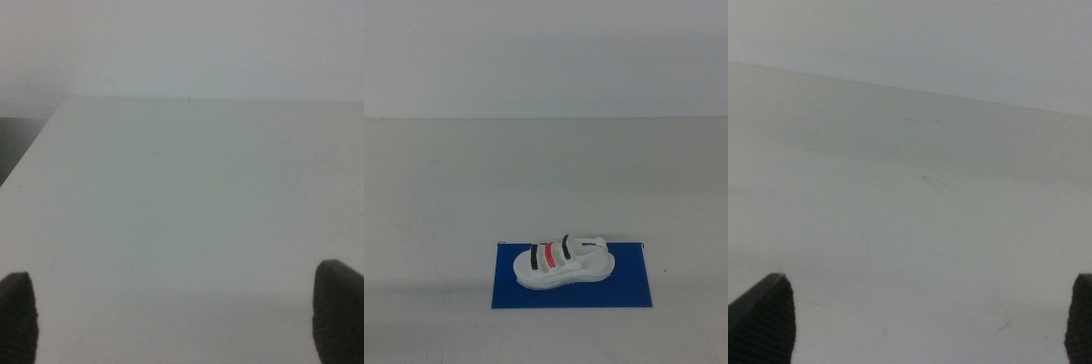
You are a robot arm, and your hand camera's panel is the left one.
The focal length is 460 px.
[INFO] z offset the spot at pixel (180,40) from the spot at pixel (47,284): 267 mm
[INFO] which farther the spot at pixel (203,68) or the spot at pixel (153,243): the spot at pixel (203,68)
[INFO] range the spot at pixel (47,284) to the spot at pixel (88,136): 248 mm
